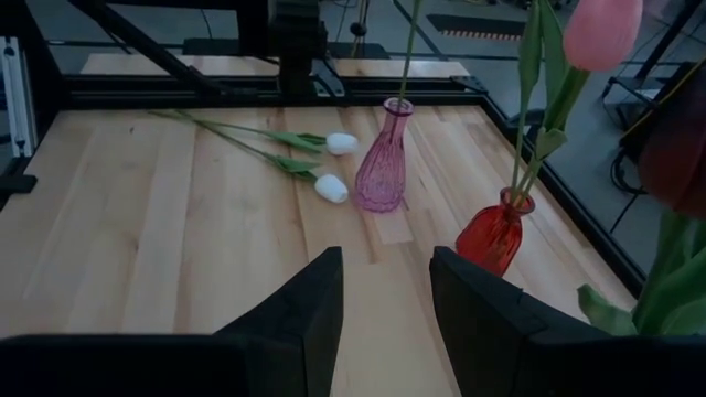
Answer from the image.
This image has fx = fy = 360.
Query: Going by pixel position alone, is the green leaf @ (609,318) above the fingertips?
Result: no
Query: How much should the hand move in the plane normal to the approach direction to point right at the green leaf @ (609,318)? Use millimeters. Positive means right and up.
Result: (78, -27)
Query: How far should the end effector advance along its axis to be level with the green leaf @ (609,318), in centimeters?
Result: 0.7
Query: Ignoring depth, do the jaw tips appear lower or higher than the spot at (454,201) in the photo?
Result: lower
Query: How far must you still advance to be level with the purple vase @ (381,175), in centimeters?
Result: 34.2
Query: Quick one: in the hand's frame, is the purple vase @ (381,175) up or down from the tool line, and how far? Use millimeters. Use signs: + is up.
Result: -76
